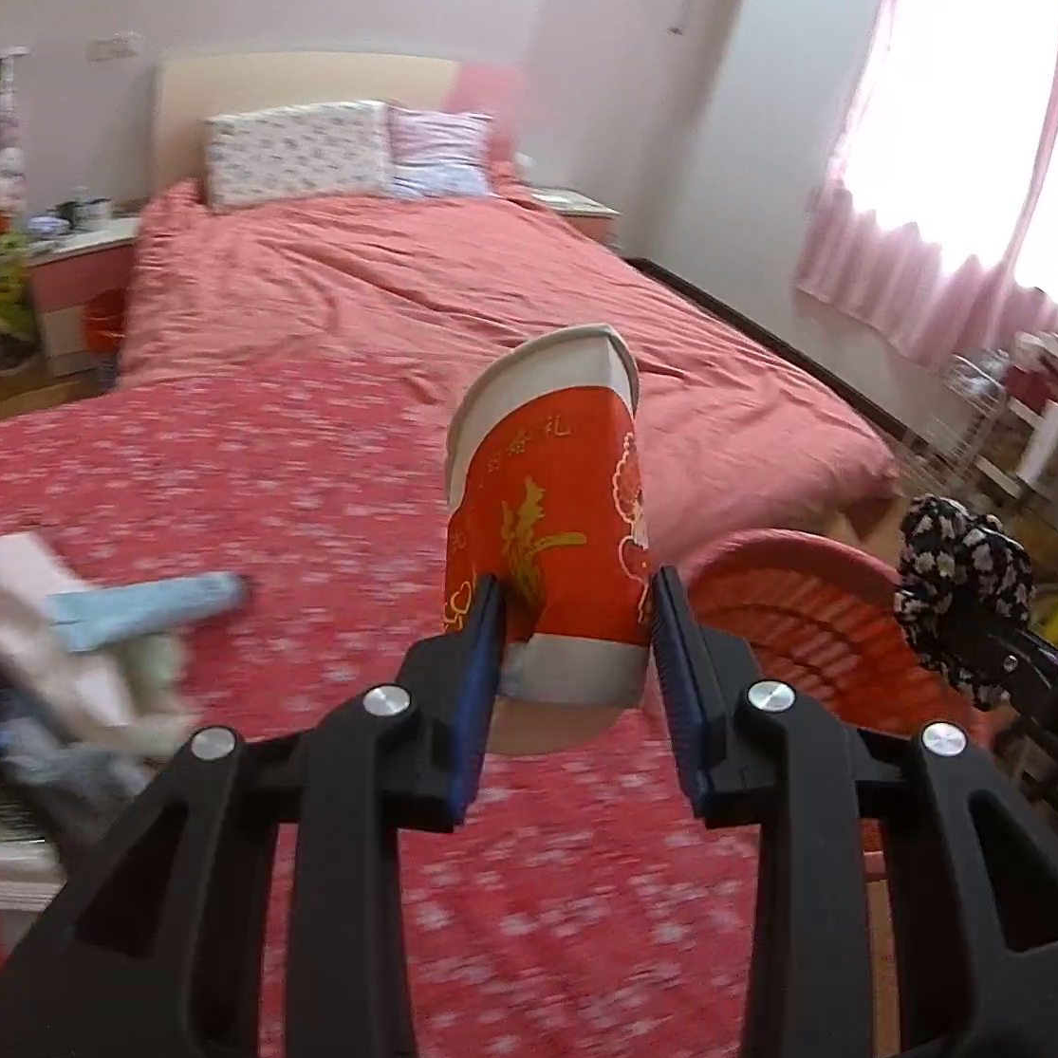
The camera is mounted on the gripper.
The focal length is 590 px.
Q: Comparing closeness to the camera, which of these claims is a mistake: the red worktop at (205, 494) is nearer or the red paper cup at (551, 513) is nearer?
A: the red worktop is nearer
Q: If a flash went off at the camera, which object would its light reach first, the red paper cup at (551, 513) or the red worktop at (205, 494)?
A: the red paper cup
